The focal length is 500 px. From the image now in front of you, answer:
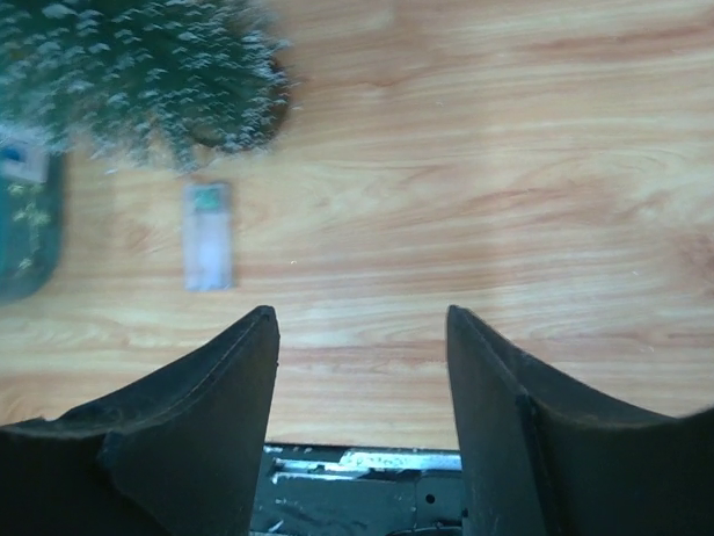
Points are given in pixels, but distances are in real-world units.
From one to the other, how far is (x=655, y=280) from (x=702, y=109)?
0.10 metres

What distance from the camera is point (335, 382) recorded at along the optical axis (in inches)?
13.77

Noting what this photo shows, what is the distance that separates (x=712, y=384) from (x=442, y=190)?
7.78 inches

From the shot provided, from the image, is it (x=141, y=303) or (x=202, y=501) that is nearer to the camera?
(x=202, y=501)

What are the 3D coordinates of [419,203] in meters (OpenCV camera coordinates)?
(0.042, -0.043, 0.334)

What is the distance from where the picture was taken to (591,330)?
0.30 m

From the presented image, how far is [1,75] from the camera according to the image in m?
0.16

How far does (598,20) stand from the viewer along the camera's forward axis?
11.95 inches

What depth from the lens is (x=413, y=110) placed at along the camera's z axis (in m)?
0.33

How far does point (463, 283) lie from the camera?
32.6 centimetres

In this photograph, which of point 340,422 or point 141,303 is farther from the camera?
point 141,303

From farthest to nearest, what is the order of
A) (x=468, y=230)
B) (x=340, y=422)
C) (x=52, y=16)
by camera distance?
(x=340, y=422)
(x=468, y=230)
(x=52, y=16)

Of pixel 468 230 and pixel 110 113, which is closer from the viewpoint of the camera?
pixel 110 113

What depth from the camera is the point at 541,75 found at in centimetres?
31.2

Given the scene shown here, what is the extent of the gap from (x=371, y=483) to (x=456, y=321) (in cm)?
24.6

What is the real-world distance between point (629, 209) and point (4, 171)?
409 millimetres

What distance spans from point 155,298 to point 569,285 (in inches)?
11.84

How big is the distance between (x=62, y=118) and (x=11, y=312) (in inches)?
12.49

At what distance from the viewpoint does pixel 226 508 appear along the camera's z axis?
0.10 metres

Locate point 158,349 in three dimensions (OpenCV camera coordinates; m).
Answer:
(-0.154, 0.063, 0.388)

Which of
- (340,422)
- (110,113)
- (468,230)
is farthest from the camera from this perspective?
(340,422)

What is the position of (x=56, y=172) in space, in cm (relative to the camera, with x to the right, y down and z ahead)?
(-24.6, -7.8, 40.5)

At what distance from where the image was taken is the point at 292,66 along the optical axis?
1.173 ft
